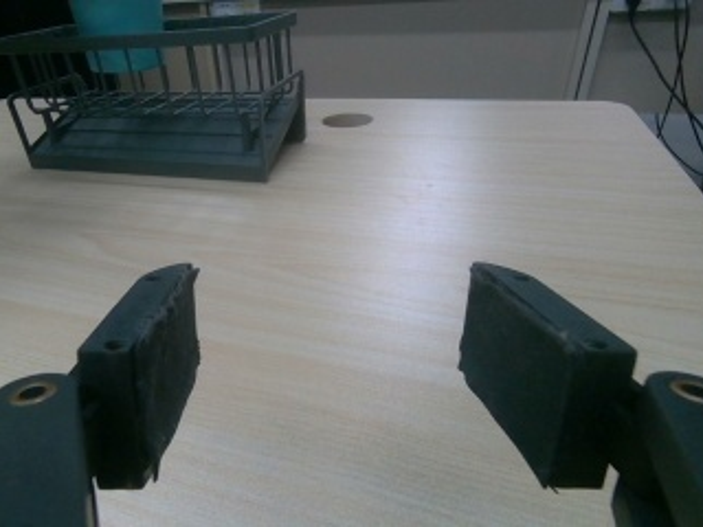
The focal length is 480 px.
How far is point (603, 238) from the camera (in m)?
0.277
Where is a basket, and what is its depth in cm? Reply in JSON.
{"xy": [196, 117], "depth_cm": 43.6}
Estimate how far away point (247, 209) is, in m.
0.339
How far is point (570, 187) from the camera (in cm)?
33.5
